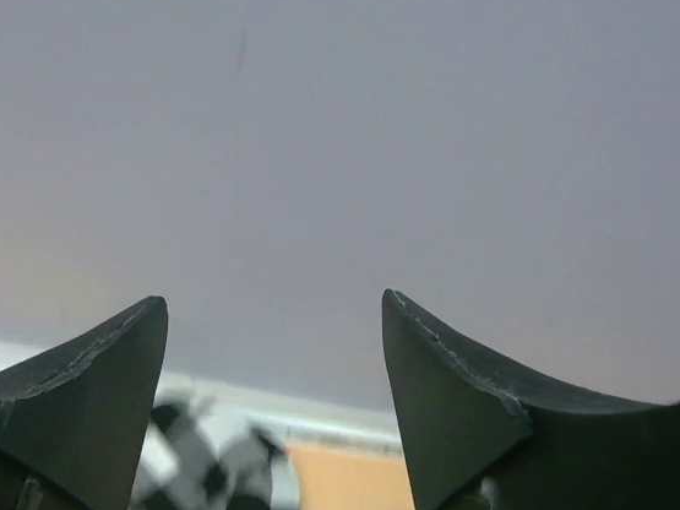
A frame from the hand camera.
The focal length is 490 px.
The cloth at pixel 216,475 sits 11.6 inches from the gripper's fingertips.
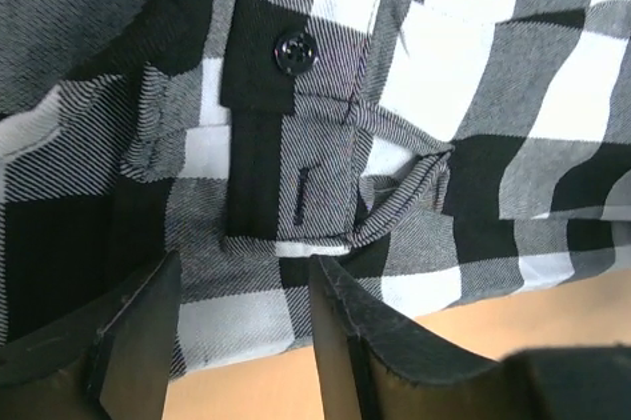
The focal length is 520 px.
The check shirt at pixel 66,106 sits 2.5 inches from the gripper's fingertips.
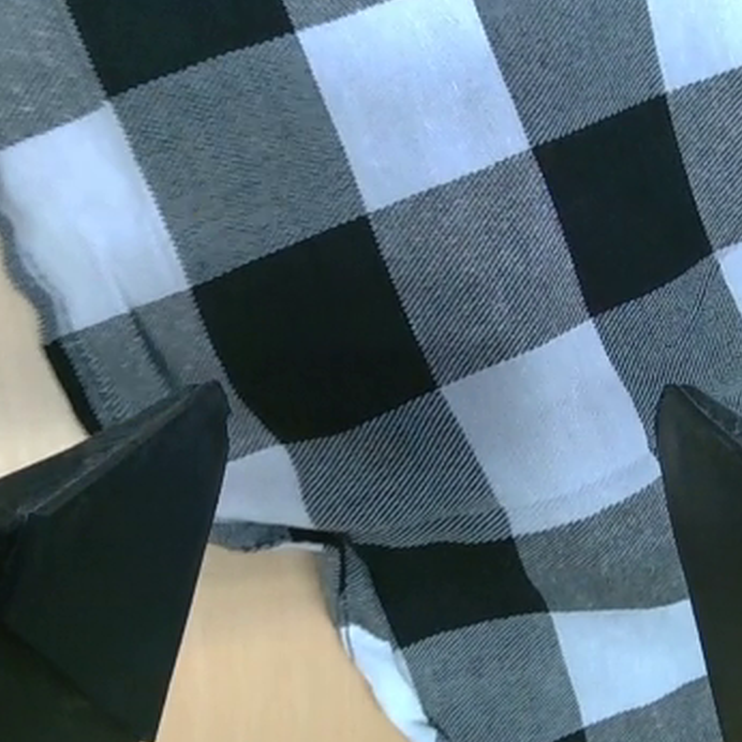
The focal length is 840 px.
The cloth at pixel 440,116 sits 2.8 inches from the gripper's fingertips.
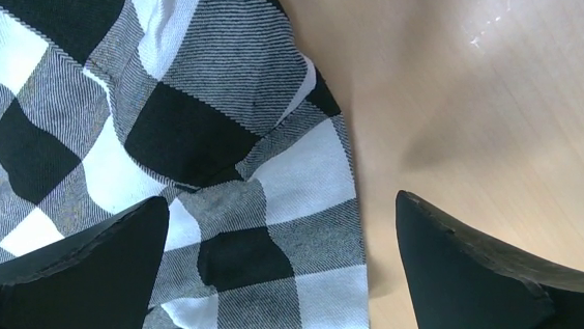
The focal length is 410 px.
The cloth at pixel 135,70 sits 2.8 inches from the gripper's fingertips.
